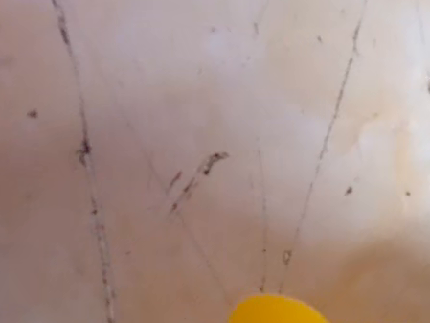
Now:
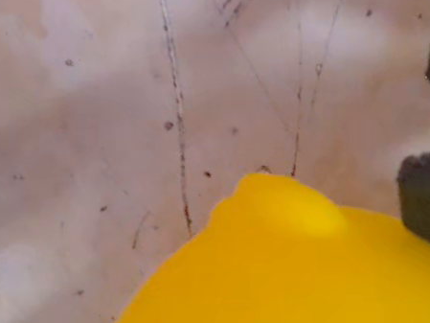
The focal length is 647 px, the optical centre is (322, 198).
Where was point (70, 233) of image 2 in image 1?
out of view
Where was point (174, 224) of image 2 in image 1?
out of view
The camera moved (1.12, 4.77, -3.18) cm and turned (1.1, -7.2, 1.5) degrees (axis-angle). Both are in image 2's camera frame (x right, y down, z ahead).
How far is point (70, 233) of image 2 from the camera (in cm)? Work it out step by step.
Match in image 1: out of view, so can't triangulate
Depth by eye ≈ 17.1 cm
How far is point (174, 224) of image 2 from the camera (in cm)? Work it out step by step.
Match in image 1: out of view, so can't triangulate
Depth by eye ≈ 17.4 cm
